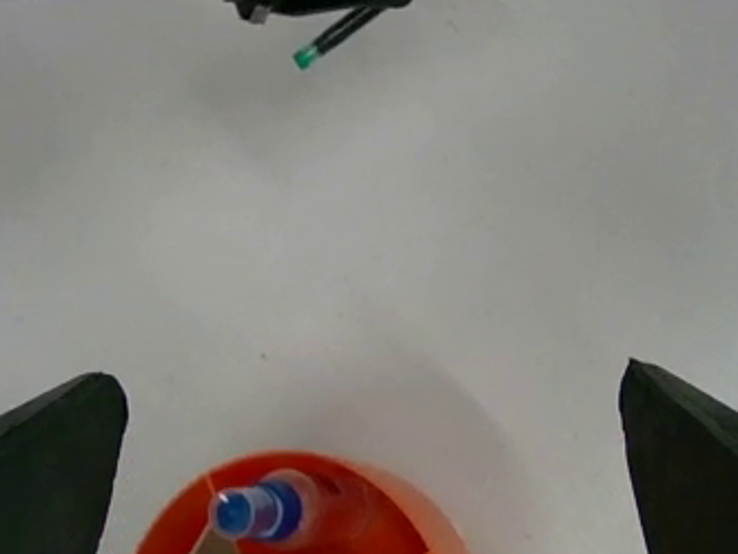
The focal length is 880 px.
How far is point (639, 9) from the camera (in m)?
0.475
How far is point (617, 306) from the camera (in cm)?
44.0
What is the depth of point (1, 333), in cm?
53.4
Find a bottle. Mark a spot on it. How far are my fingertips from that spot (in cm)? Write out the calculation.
Where the fingertips would meet: pixel (370, 387), depth ≈ 14.9 cm
Bottle: pixel (295, 510), depth ≈ 33.0 cm
Ahead = object depth - fingertip depth = 33.0 - 14.9 = 18.1 cm
Right of the fingertips ≈ -3.4 cm
Down from the fingertips ≈ 7.0 cm
Total distance = sqrt(ahead^2 + right^2 + down^2) = sqrt(18.1^2 + (-3.4)^2 + 7.0^2) = 19.7 cm
